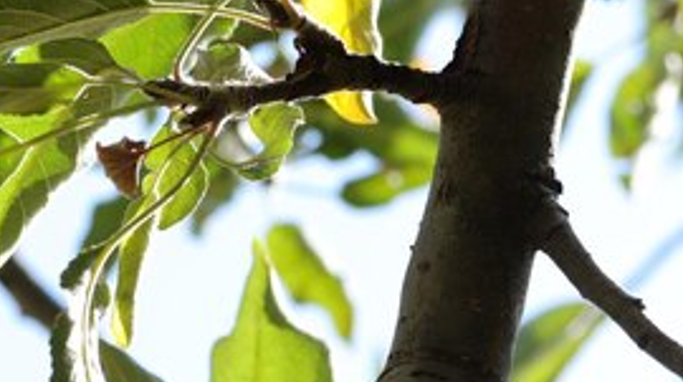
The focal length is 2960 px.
Along the camera's viewing axis, the yellow-green leaf seen at (347, 21) is twenty-three inches out.
